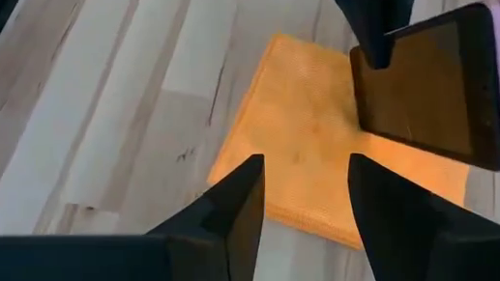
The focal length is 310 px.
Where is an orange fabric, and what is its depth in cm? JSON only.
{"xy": [295, 126], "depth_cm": 26.9}
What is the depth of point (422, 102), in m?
0.18
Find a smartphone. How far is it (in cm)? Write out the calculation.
Pixel: (434, 101)
Edges: (427, 21), (441, 155)
Size in pixels = sqrt((441 - 427)^2 + (155 - 21)^2) = 135 px
Physical size: about 7.5 cm
Distance = focal length * physical size / size in pixels = 310 * 7.5 / 135 = 17.2 cm
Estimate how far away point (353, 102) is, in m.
0.28
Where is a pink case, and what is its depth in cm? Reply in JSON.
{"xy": [499, 14], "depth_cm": 13.1}
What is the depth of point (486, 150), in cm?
14.3
